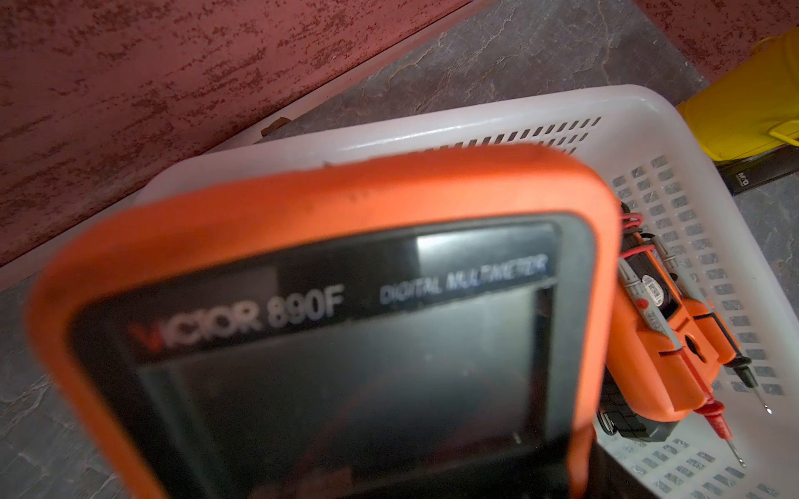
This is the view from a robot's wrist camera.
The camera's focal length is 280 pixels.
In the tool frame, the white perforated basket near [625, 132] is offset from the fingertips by 7 inches right, 3 inches up and 7 inches forward.
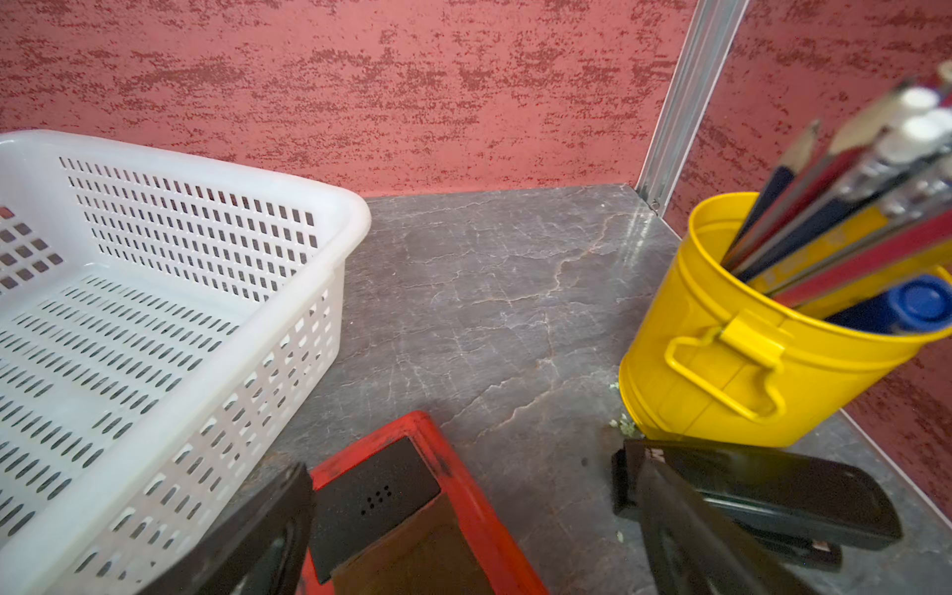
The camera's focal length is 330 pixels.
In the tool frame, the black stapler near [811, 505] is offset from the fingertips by 6 inches right, 2 inches down and 1 inch forward.
